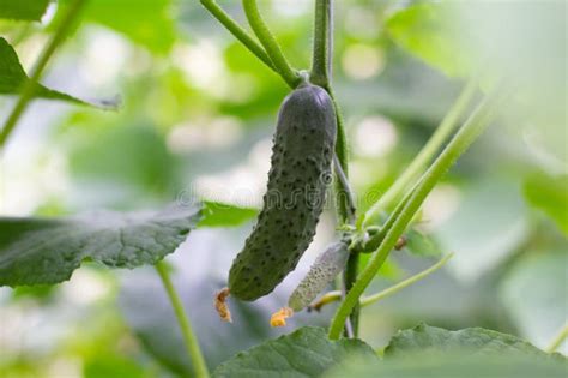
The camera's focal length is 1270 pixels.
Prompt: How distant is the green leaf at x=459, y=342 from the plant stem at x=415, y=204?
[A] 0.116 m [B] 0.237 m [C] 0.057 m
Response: C

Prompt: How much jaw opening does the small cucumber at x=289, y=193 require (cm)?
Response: 2.4 cm.

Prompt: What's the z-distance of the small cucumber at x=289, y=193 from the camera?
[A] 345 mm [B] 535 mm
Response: B

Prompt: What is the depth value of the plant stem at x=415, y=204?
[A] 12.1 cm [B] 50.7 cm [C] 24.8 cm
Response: B

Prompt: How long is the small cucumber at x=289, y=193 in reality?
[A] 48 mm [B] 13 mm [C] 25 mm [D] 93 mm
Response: D

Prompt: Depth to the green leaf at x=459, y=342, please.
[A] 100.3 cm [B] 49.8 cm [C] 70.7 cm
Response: B

